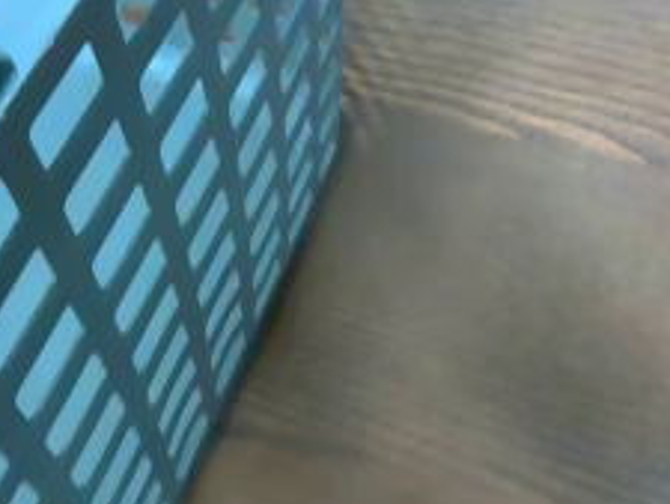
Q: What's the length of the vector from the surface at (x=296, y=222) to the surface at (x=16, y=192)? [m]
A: 0.238m
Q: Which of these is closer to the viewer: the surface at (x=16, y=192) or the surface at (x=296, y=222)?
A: The surface at (x=16, y=192)
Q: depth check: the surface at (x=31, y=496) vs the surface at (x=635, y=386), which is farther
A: The surface at (x=635, y=386)
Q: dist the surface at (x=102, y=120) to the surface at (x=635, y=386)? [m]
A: 0.274m
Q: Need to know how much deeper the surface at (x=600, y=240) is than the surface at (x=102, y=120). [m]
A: 0.239m
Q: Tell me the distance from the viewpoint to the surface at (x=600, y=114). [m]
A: 0.487m
